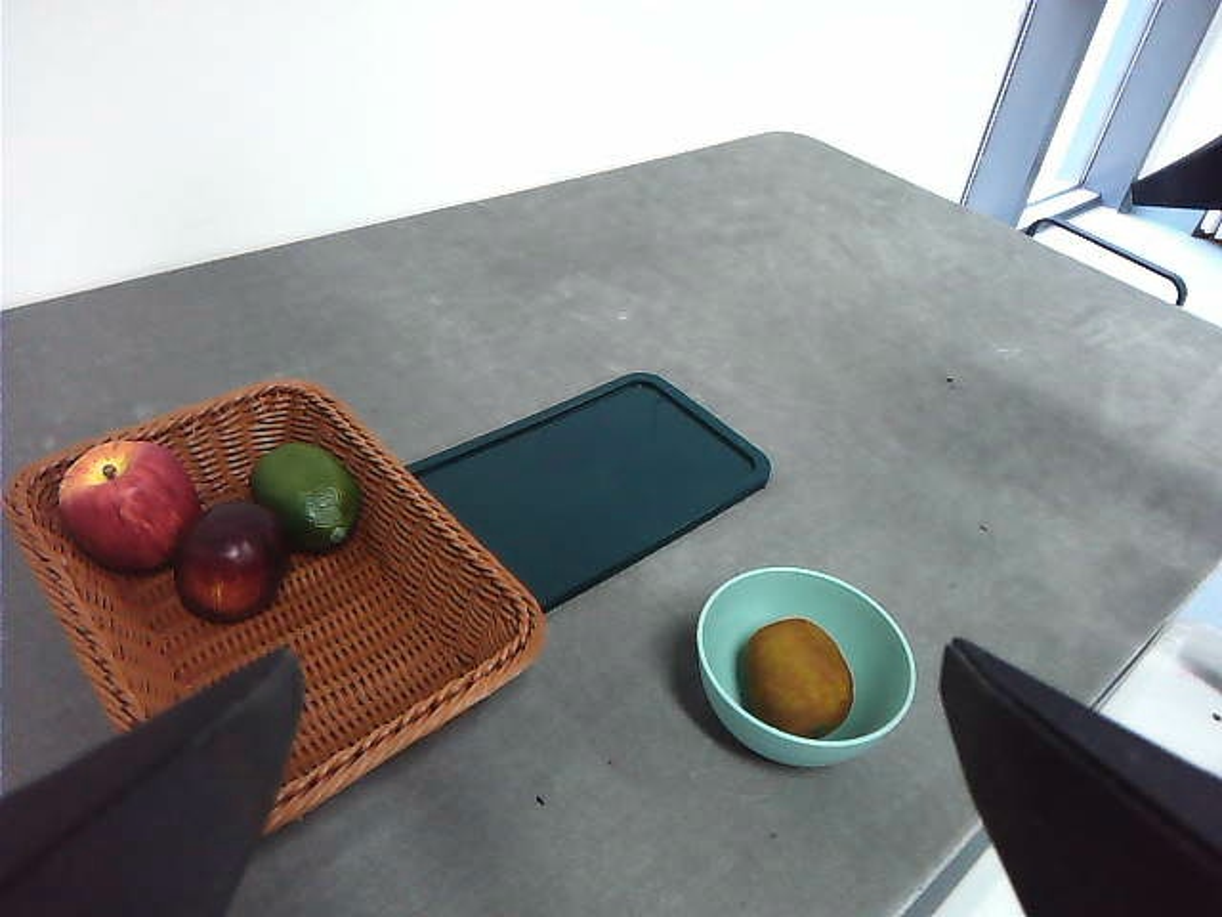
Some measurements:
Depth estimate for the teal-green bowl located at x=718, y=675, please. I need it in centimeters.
Roughly 50.7 cm.
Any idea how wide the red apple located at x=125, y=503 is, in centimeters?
My estimate is 7.4 cm.
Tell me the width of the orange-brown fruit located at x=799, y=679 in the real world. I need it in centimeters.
About 6.0 cm.
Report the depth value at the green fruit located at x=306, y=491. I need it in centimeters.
About 52.3 cm.
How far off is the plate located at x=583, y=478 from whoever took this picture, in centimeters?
Depth: 64.4 cm.
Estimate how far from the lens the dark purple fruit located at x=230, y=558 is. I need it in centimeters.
The depth is 47.7 cm.
